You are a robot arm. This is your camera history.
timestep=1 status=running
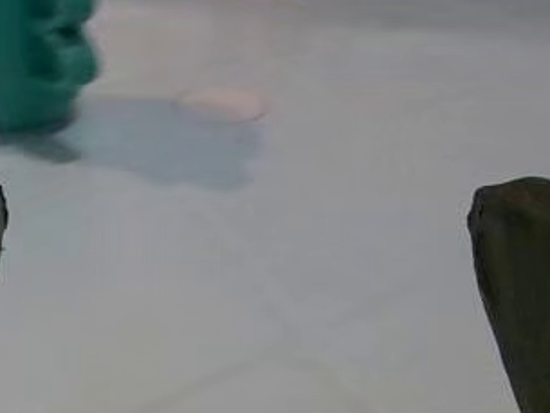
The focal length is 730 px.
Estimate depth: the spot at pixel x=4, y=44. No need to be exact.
It's roughly 29 cm from the lens.
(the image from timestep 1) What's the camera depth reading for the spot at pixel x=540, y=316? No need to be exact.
I'd estimate 9 cm.
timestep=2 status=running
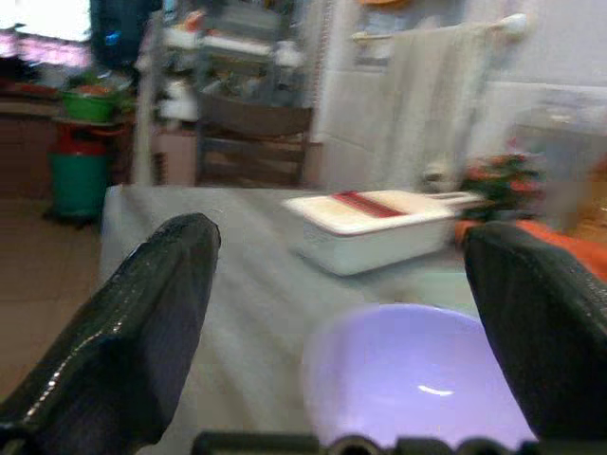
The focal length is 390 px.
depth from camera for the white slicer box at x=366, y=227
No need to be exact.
Roughly 36 cm from the viewpoint.
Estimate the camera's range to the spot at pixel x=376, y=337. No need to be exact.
Roughly 20 cm from the viewpoint.
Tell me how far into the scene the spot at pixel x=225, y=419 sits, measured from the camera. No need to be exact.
Close to 20 cm.
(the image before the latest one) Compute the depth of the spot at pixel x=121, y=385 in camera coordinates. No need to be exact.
Roughly 19 cm from the viewpoint.
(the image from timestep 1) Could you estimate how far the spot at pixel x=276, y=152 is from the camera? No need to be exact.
It's about 33 cm away.
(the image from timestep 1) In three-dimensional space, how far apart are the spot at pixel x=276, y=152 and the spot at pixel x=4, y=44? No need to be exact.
Close to 13 cm.
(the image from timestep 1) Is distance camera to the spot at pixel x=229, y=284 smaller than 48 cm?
yep
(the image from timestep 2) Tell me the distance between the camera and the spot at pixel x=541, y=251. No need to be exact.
About 7 cm.
